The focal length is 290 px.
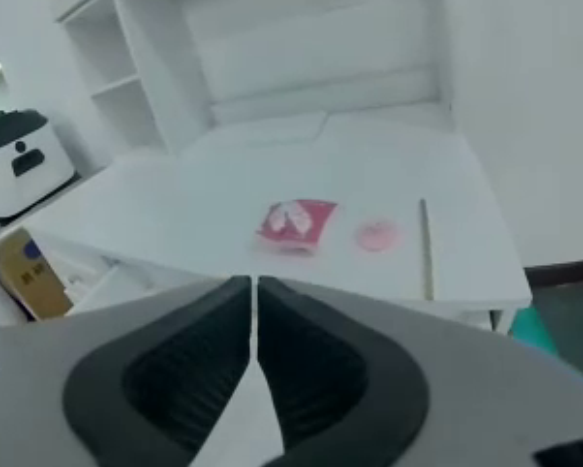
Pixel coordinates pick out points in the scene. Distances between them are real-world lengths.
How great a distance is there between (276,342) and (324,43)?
763 mm

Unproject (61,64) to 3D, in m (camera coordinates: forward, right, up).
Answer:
(0.969, -1.105, 0.727)

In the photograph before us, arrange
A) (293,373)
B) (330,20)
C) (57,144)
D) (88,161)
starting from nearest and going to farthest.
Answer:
(293,373), (330,20), (57,144), (88,161)

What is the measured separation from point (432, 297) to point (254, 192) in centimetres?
33.4

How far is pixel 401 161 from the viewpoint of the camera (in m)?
0.485

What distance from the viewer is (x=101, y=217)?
56.0 cm

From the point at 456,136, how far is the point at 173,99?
713mm

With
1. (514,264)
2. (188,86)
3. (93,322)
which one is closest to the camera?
(93,322)

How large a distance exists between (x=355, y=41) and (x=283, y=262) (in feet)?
1.957

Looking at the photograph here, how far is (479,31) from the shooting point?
1.574ft

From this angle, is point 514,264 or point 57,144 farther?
point 57,144

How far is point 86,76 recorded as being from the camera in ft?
2.225

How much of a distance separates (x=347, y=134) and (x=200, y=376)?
2.018 feet

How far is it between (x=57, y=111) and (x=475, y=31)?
72.03 inches

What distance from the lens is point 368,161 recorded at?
0.510 metres

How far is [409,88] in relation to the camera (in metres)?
0.661

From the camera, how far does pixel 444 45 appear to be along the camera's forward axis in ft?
1.524

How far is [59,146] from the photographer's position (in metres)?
1.129

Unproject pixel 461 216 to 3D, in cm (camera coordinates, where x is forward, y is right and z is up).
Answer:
(35.2, 21.1, 1.1)

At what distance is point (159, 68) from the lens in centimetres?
65.2

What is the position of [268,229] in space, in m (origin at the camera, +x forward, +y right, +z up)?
(0.385, -0.030, 0.004)

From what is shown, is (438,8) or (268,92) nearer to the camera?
(438,8)

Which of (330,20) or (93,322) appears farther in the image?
(330,20)
